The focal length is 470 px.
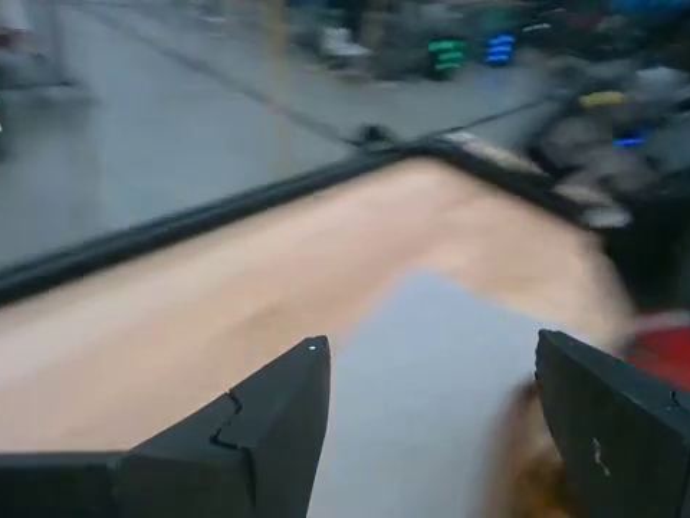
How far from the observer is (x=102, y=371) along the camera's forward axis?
317mm

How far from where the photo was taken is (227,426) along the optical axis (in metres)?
0.065

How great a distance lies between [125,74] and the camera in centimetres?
344.3

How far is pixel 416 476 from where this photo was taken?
0.288 meters

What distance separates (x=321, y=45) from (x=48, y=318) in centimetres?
497.0

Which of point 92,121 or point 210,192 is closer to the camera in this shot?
point 210,192

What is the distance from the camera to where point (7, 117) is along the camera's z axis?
2.567 metres

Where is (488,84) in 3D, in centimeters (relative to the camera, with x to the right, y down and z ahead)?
(159.9, -194.5, 506.1)

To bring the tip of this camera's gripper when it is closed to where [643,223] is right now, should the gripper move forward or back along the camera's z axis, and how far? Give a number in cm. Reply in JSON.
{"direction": "forward", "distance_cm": 7.7}

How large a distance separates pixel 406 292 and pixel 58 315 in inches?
11.08

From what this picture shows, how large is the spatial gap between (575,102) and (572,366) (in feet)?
0.494

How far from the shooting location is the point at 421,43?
15.653 ft

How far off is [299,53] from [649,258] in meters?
5.042

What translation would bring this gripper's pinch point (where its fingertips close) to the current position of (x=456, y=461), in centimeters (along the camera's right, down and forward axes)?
(5.4, 11.4, 19.4)

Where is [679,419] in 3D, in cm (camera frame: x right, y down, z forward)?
(4.6, 2.2, 5.9)

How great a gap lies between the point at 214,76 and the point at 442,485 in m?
3.987

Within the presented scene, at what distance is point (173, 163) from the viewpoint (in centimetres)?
248.4

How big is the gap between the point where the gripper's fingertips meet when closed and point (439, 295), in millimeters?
352

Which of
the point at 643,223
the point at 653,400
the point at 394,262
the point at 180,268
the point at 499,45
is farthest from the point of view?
the point at 499,45

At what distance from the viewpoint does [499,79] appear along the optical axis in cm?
507.5

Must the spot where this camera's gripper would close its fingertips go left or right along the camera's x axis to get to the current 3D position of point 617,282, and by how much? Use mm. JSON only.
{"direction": "right", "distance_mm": 100}

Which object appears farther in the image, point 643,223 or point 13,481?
point 643,223

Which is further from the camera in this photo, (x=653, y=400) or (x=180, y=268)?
(x=180, y=268)

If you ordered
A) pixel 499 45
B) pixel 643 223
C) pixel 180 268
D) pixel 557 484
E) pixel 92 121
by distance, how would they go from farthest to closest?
pixel 499 45 > pixel 92 121 > pixel 180 268 > pixel 557 484 > pixel 643 223

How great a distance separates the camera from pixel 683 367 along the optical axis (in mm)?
147

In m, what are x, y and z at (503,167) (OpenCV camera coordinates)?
(0.266, -0.152, 0.756)

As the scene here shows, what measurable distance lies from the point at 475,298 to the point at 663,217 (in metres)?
0.288
